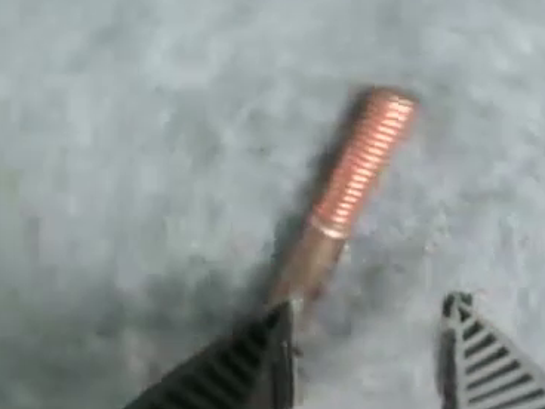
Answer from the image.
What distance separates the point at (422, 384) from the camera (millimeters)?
about 149 millimeters
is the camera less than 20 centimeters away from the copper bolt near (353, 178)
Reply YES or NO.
YES
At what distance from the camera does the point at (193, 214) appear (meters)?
about 0.142 meters
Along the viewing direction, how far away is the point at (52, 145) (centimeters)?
about 14.1 centimeters
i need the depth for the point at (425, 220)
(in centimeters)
about 13.5 centimeters
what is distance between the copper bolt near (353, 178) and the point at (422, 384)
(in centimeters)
about 5.2 centimeters
